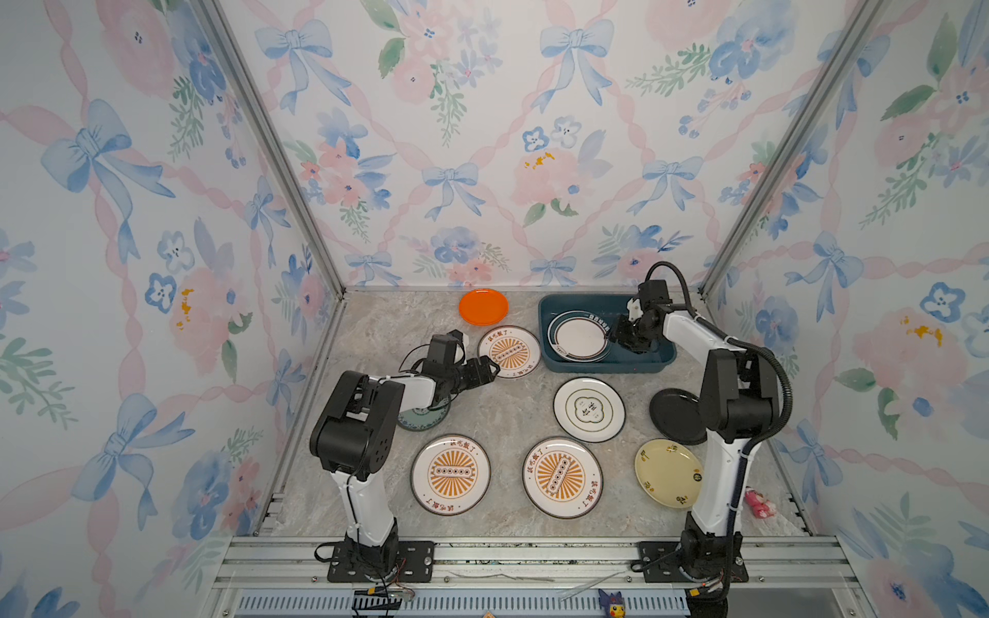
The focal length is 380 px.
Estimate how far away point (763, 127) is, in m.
0.882
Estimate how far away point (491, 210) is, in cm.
106.2
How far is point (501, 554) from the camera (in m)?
0.770
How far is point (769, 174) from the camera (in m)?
0.943
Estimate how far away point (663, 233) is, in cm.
110.9
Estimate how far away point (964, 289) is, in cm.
56.4
